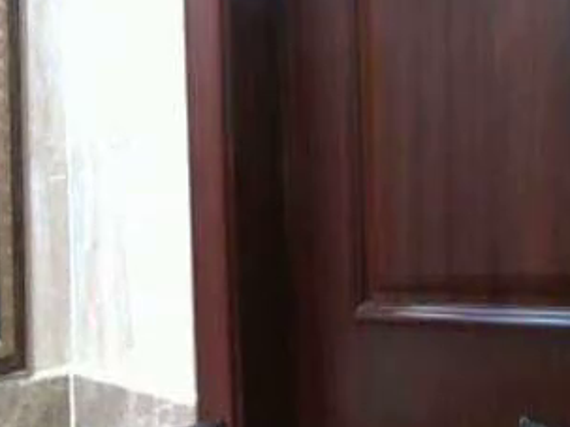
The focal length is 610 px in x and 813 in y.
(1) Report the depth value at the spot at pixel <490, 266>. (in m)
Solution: Somewhere near 0.697 m.
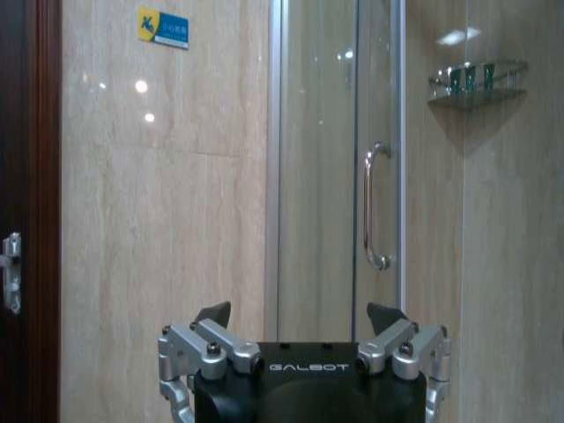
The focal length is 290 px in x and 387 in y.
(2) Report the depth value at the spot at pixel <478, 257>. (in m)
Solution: Somewhere near 1.149 m.
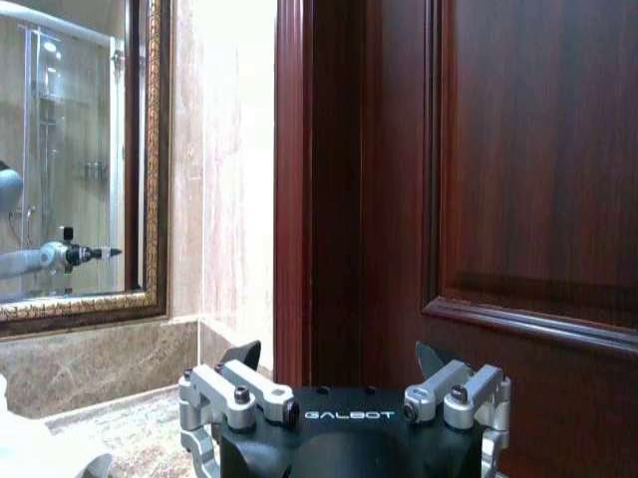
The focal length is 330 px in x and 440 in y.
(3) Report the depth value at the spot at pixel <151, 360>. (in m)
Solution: Somewhere near 0.742 m.
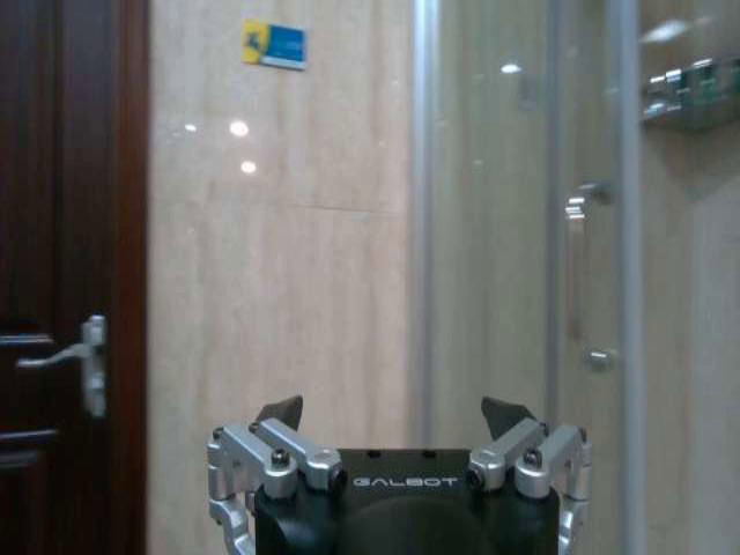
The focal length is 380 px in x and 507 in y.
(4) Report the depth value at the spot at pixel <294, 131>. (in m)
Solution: Somewhere near 0.762 m.
